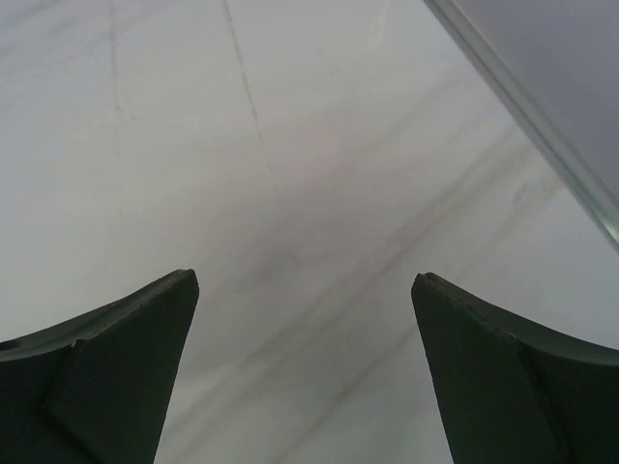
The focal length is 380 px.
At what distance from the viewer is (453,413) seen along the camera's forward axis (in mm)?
111

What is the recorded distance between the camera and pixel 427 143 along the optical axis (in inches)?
9.91

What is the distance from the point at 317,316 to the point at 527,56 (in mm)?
276

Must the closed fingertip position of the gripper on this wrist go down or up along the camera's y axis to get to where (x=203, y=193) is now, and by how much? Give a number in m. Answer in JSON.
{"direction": "up", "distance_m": 0.042}

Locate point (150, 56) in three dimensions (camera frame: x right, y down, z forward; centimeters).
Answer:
(-12.2, -13.4, 28.4)

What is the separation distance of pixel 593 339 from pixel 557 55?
21.5 cm

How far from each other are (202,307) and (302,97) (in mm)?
162

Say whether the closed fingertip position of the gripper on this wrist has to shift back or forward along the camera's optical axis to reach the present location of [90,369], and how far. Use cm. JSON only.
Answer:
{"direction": "back", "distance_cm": 7.1}

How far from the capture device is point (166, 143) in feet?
0.803

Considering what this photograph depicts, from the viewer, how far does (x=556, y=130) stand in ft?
0.882

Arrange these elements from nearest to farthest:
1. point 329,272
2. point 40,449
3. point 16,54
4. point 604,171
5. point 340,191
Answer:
point 40,449
point 329,272
point 340,191
point 604,171
point 16,54

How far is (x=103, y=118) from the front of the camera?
0.830 feet

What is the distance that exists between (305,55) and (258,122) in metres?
0.077

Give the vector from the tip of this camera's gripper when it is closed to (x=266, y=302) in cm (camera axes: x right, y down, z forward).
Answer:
(-1.8, 1.7, 4.8)

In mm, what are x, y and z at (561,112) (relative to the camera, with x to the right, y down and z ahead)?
(184, -90, 278)

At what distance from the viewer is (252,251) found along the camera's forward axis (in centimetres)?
21.0

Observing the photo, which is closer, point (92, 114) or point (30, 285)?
point (30, 285)

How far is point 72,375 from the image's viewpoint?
0.236ft

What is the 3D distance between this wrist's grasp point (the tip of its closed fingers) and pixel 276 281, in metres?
0.055

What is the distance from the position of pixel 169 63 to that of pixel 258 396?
243mm

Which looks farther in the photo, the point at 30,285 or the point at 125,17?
the point at 125,17

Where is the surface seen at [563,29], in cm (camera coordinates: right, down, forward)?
(18.6, -15.2, 27.9)

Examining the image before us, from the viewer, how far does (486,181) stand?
0.239m

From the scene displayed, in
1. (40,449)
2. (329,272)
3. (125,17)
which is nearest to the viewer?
(40,449)

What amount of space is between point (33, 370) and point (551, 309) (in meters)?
0.221

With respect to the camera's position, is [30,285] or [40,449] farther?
[30,285]

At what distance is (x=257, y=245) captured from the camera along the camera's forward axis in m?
0.212
